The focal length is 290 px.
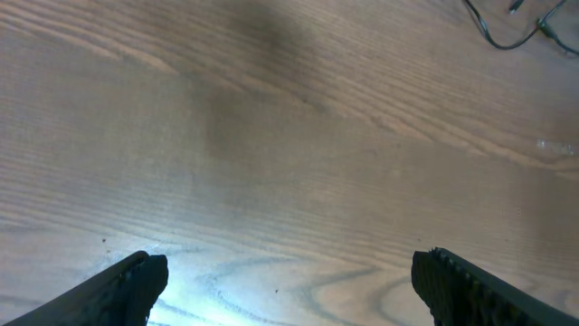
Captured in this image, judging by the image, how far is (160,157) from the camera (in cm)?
31.2

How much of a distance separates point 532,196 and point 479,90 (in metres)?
0.190

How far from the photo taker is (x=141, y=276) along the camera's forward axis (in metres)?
0.084

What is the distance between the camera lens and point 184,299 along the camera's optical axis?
30.7cm

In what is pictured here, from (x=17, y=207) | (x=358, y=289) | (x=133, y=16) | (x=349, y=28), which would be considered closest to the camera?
(x=17, y=207)

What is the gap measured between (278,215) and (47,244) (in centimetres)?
22.7

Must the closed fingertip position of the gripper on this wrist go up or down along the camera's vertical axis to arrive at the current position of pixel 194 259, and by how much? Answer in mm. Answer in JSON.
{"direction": "down", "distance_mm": 70}

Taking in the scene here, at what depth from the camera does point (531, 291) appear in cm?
44.1

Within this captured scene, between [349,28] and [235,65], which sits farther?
[349,28]

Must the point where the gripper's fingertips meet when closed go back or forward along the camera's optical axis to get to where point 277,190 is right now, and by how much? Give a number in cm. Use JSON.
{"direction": "forward", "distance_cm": 24.9}

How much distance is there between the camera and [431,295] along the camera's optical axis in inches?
3.38

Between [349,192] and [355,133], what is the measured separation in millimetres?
76

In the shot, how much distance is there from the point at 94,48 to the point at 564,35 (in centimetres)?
72.1

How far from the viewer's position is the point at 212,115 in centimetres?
33.1

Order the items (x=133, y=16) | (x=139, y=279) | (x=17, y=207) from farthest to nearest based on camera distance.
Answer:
(x=133, y=16), (x=17, y=207), (x=139, y=279)

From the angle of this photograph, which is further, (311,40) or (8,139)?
(311,40)

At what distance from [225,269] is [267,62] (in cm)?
24.3

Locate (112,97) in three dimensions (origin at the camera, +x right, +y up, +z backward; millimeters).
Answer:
(-187, 68, -304)

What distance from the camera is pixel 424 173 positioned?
0.404 m

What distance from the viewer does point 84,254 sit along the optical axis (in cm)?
28.5

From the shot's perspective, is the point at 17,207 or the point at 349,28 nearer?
the point at 17,207

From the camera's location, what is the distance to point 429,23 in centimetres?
42.8

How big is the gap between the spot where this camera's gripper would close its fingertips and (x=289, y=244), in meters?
0.255

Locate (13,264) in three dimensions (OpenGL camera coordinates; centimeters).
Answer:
(-25.8, -9.4, -26.9)

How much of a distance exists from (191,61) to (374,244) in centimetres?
31.3

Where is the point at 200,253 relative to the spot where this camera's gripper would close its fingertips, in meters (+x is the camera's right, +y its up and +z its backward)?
(-0.098, -0.063, -0.220)

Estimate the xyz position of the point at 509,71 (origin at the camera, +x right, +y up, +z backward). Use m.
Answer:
(0.349, 0.147, -0.467)
